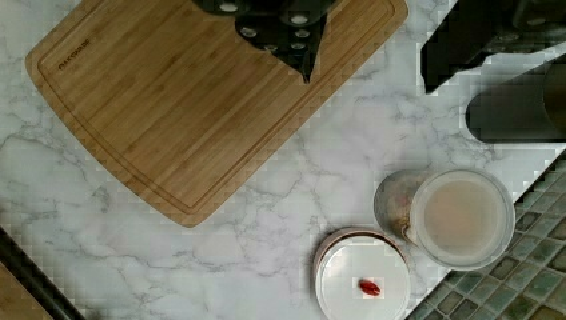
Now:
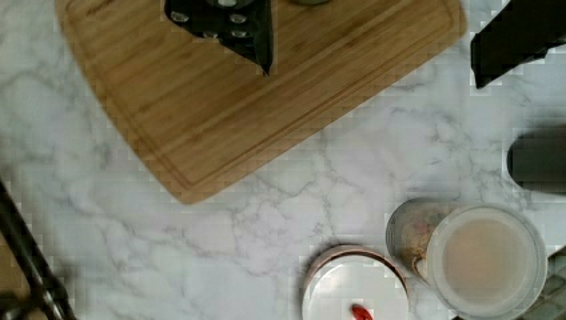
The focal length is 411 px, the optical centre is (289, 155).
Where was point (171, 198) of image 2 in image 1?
[174, 224]
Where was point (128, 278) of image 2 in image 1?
[154, 307]
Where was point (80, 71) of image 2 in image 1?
[64, 124]
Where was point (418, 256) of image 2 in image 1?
[405, 225]
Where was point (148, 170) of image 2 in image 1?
[147, 203]
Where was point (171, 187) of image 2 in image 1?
[172, 214]
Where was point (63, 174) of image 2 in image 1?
[69, 225]
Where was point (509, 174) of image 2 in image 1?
[470, 132]
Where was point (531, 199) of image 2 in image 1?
[495, 150]
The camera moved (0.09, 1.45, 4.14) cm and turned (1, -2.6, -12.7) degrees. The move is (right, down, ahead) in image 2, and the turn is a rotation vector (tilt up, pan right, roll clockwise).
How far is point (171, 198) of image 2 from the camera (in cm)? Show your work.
Match in image 1: (174, 224)
Lens distortion: small
Corrected for the turn = (174, 224) rotated by (-1, 2.6, 12.7) degrees = (181, 206)
Disparity in x = 181 - 171 = 10 px
Pixels from centre = 181 - 289 = -108 px
Depth = (focal length × move right - pixels from centre × move ahead) / disparity = (411 × 0.09 - (-108) × 4.14) / 10 = (36.99 - (-447.12)) / 10 = 484.11 / 10 = 48.4 cm
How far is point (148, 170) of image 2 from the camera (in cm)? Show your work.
Match in image 1: (147, 203)
Lens distortion: small
Corrected for the turn = (147, 203) rotated by (-1, 2.6, 12.7) degrees = (160, 180)
Disparity in x = 160 - 148 = 12 px
Pixels from centre = 160 - 289 = -129 px
Depth = (focal length × move right - pixels from centre × move ahead) / disparity = (411 × 0.09 - (-129) × 4.14) / 12 = (36.99 - (-534.06)) / 12 = 571.05 / 12 = 47.6 cm
